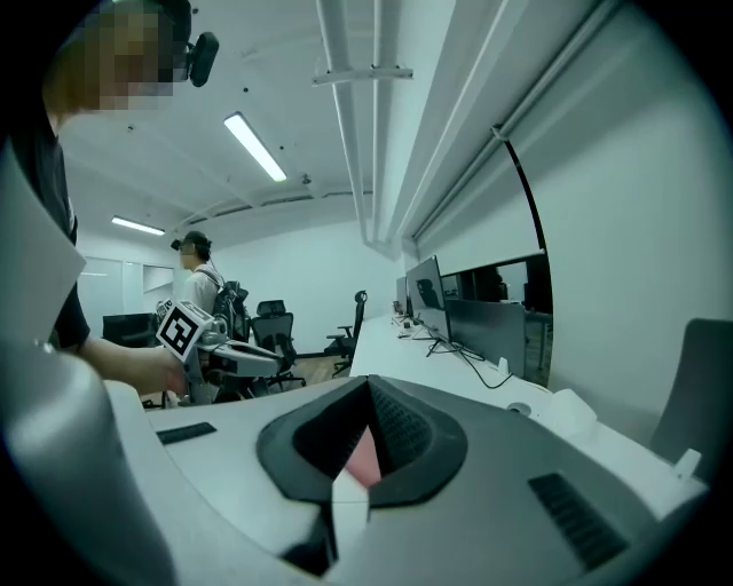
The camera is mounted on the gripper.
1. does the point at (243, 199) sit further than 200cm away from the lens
Yes.
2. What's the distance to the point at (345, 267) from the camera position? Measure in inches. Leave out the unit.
124.5
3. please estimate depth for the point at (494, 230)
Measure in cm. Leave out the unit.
81.6
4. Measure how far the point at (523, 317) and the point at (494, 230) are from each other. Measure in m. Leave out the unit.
0.637
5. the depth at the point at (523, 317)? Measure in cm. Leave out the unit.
40.5
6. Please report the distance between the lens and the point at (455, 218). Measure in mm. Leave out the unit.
1218
